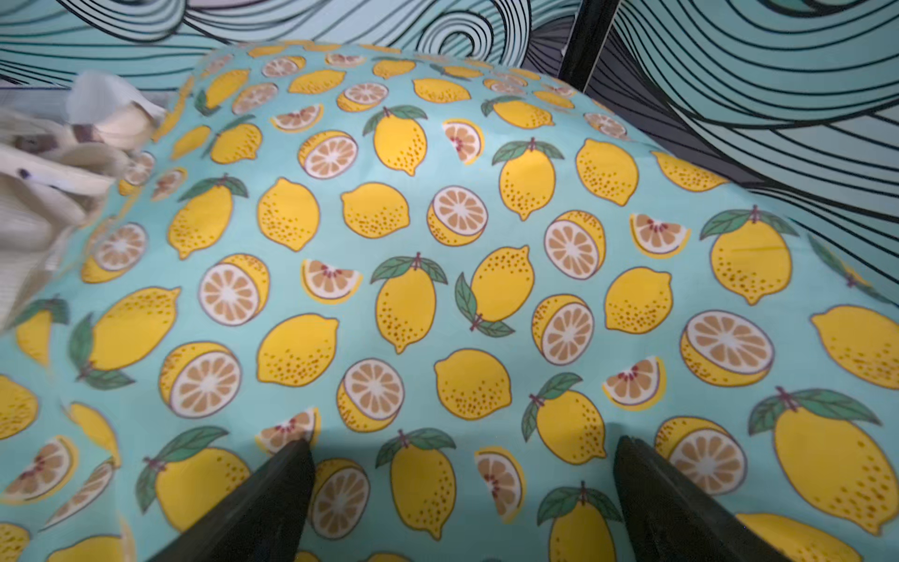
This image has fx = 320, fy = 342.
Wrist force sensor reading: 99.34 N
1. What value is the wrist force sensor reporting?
99.34 N
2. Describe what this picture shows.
A light blue fabric item printed with yellow lemons lies in front of a surface with swirling black lines, with some pale crumpled cloth at the left and two dark gripper fingers at the bottom.
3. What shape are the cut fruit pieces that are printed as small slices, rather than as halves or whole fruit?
The small slices are wedge-shaped.
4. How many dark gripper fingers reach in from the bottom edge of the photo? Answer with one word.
Two
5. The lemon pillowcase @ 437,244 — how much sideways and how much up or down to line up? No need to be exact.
Translate 0 inches left and 2 inches up.
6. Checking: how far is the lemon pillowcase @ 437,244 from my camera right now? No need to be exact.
Roughly 4 inches from the viewpoint.
